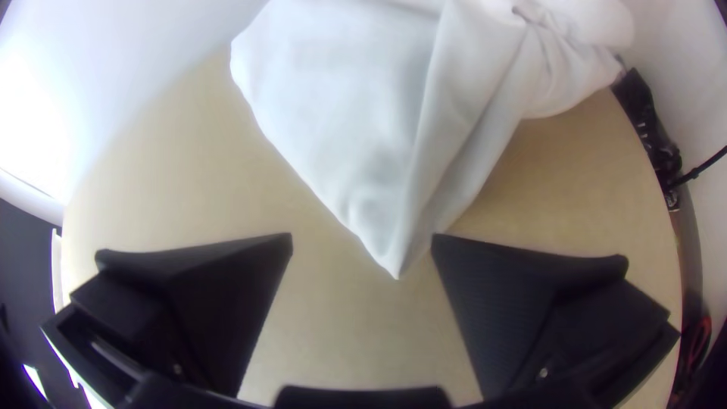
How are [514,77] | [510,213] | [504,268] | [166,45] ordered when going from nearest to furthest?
1. [504,268]
2. [514,77]
3. [510,213]
4. [166,45]

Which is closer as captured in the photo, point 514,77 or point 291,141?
point 514,77

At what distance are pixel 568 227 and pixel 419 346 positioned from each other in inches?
4.16

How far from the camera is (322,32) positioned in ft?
0.442

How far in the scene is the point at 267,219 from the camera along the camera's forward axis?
0.163m

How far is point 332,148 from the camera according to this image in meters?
0.131

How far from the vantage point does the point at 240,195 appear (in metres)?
0.176

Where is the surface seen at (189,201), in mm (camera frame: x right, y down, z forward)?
(-153, 24, 190)

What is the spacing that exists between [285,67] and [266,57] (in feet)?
0.065

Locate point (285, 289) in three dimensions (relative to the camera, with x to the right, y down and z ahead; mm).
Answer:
(-48, 71, 144)

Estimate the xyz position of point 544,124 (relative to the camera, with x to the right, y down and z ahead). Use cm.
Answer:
(11.4, -3.1, 13.5)

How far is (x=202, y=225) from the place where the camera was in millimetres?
178

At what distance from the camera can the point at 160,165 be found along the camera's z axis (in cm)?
22.2

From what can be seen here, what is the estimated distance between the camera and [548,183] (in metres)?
0.123

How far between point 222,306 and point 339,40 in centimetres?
13.6

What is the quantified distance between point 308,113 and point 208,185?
120 mm

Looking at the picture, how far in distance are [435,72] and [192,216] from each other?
21.0 centimetres

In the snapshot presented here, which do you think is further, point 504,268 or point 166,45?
point 166,45

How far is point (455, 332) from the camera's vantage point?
11.2 cm

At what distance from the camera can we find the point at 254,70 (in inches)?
6.01

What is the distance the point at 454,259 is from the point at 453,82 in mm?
76

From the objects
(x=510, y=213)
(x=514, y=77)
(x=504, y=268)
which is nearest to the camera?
(x=504, y=268)
